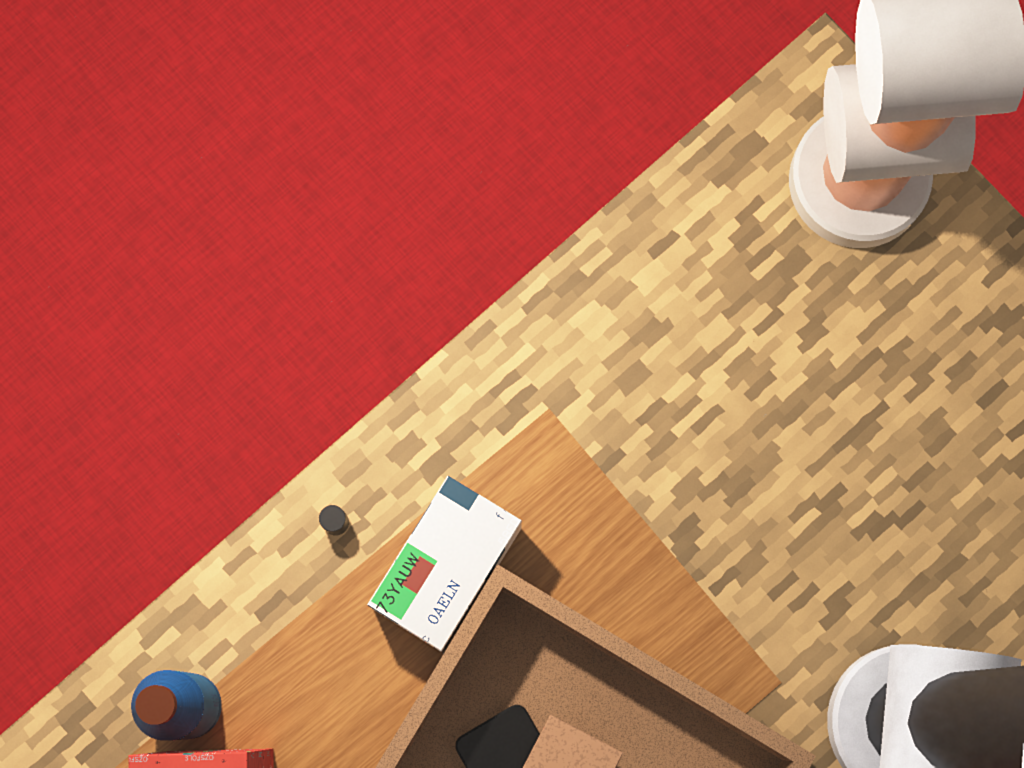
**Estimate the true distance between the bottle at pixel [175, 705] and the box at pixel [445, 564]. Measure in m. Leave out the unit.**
0.25

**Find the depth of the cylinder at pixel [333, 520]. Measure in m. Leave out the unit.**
1.67

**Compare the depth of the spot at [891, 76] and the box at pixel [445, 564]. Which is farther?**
box at pixel [445, 564]

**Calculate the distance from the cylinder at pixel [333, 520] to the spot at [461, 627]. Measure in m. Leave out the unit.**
0.15

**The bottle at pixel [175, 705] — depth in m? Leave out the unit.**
1.52

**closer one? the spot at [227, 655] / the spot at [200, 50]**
spot at [227, 655]

